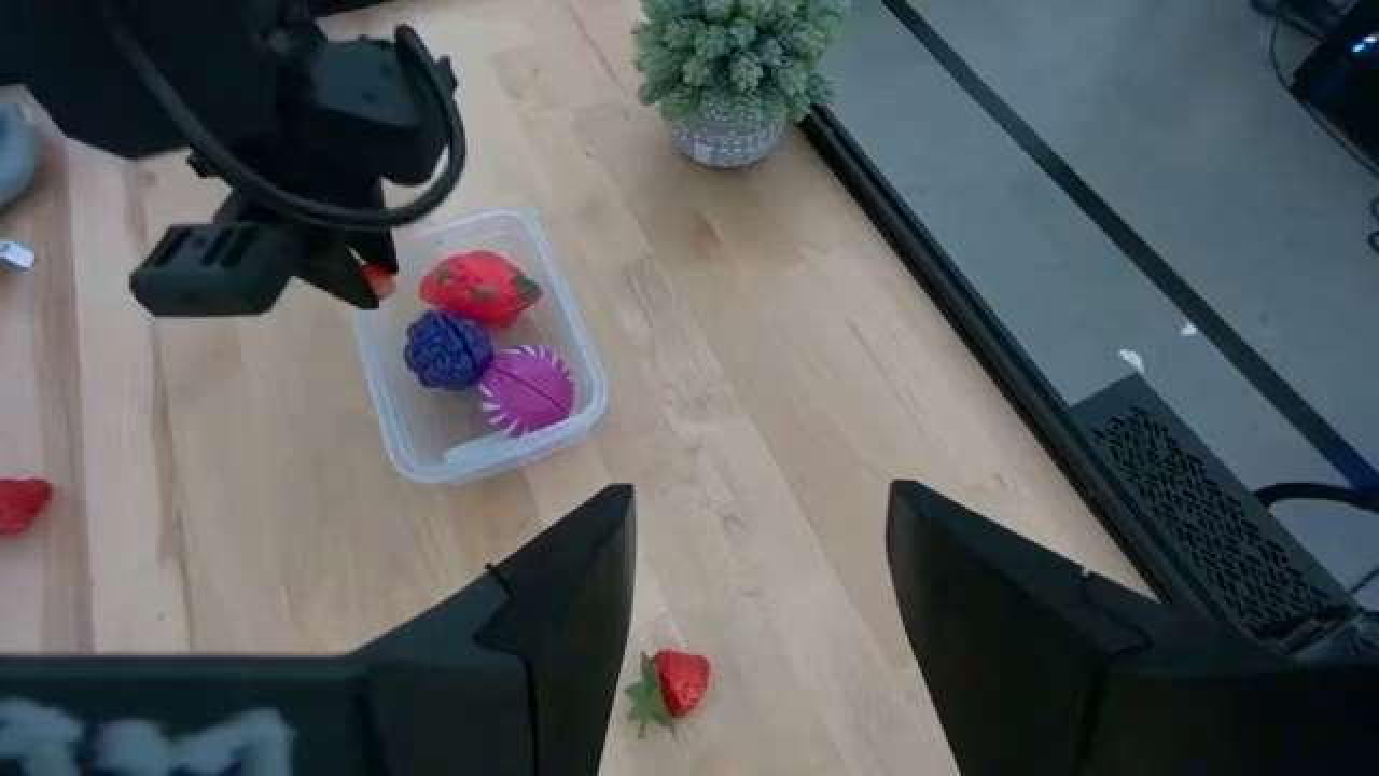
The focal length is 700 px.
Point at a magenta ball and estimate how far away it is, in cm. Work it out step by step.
Pixel: (528, 384)
Edges: (483, 403), (570, 371)
Size in the image = √((570 - 483)² + (403 - 371)²) = 93 px
Physical size ≈ 5.2 cm
Depth = focal length · physical size / size in the image = 700 · 5.2 / 93 = 39.1 cm
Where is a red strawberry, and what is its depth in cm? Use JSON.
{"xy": [26, 494], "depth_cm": 38.7}
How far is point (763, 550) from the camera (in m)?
0.397
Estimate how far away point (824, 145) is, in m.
0.550
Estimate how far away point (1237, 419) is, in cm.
140.6
